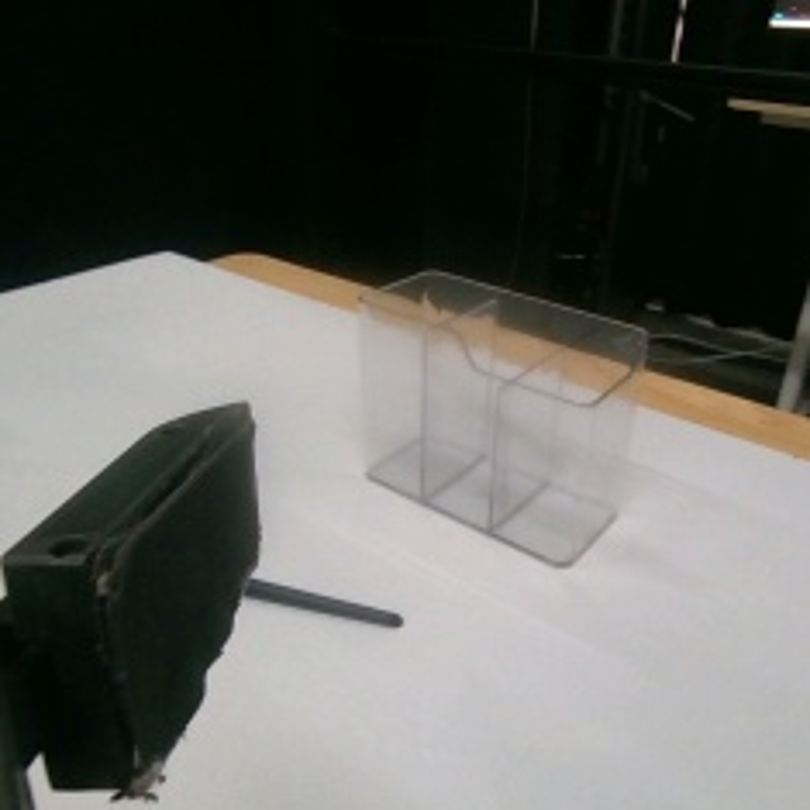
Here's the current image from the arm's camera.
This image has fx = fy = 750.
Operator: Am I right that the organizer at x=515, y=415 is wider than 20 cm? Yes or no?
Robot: No.
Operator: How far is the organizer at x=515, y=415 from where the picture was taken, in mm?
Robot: 328 mm.
